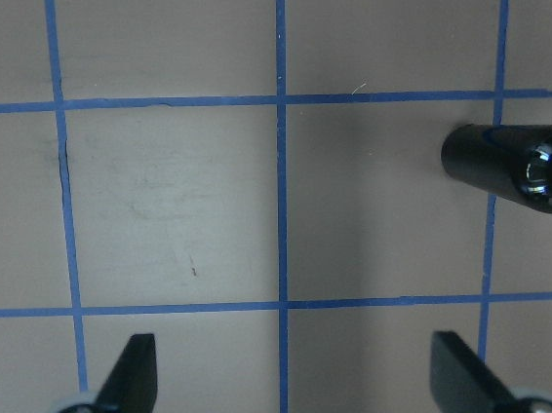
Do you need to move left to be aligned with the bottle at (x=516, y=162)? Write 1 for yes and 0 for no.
0
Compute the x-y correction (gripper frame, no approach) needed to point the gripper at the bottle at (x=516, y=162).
Right: 196 mm, then up: 51 mm
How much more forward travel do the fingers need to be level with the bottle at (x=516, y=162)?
Approximately 205 mm
